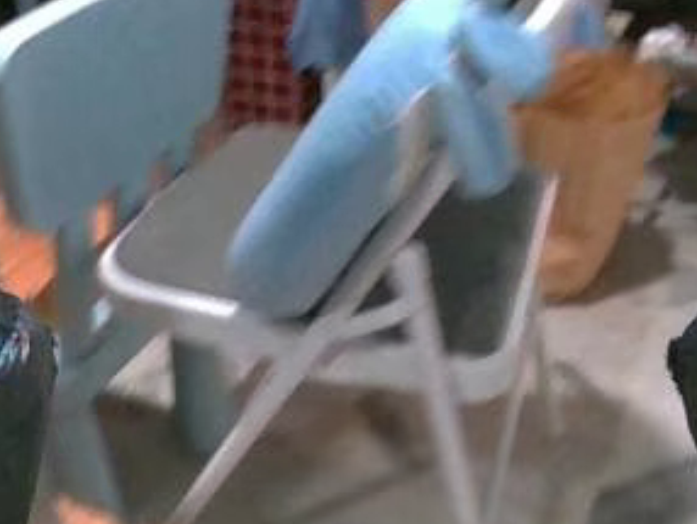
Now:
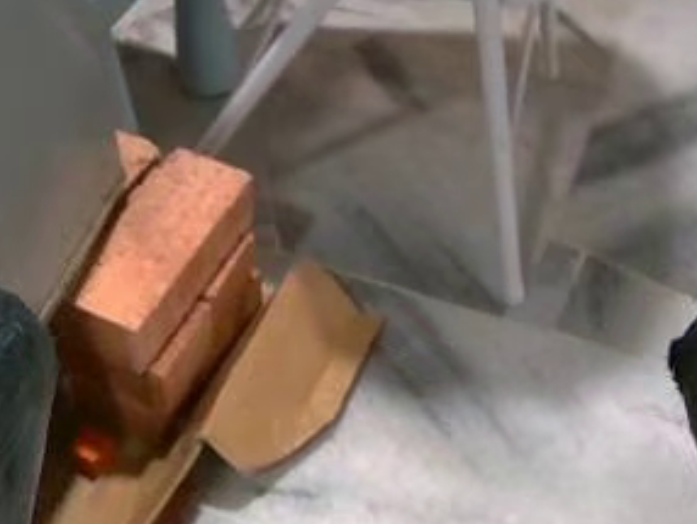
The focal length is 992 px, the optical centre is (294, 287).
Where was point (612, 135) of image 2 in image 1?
[621, 500]
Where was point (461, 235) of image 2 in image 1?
out of view
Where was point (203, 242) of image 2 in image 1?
out of view
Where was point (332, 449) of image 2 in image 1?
out of view
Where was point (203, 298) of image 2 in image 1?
out of view
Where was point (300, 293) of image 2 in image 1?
out of view
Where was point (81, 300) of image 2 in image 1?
out of view
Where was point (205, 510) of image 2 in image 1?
out of view
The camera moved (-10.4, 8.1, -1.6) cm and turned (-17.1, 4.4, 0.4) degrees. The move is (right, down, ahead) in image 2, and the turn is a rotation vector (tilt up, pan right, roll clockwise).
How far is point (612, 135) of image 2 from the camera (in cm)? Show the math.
In image 1: (621, 500)
Lens distortion: small
Without the rotation = (621, 500) rotated by (17.1, -4.4, -0.4) degrees = (533, 197)
Shift in x = 533 - 612 = -79 px
Pixels from centre = 533 - 294 = 239 px
Depth = (focal length * move right - pixels from centre * move ahead) / shift = (992 * (-10.4) - 239 * (-1.6)) / (-79) = (-10316.8 - (-382.4)) / (-79) = -9934.4 / (-79) = 125.8 cm
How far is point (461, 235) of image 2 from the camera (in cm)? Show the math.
In image 1: out of view, so can't triangulate
Depth ≈ 113.9 cm
